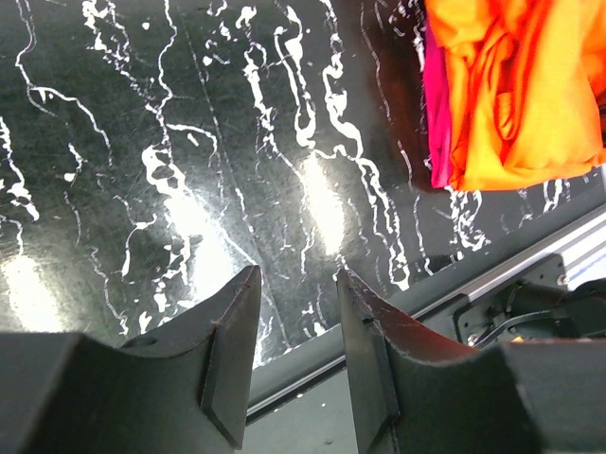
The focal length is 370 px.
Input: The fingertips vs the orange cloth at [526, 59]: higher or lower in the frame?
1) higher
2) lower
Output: 2
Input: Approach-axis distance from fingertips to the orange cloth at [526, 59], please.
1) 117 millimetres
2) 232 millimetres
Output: 2
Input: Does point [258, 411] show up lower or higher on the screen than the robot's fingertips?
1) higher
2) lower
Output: 2
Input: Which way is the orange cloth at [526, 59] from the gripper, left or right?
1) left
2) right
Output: 2
